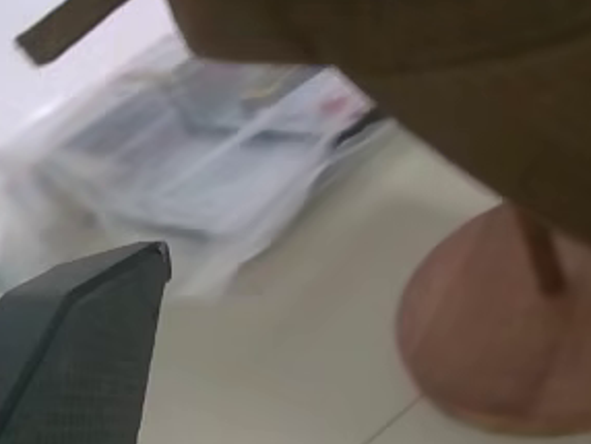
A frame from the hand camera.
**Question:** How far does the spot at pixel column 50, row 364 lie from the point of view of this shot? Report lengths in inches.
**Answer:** 2.8 in

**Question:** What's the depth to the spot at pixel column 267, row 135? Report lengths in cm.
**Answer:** 57.1 cm

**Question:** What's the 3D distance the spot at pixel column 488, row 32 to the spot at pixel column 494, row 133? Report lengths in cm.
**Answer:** 2.7 cm

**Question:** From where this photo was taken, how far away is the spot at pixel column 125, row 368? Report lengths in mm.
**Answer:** 89 mm

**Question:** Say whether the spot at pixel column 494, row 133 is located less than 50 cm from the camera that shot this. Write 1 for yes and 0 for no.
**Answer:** 1

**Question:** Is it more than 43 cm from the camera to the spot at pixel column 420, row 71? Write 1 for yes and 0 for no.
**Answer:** 0

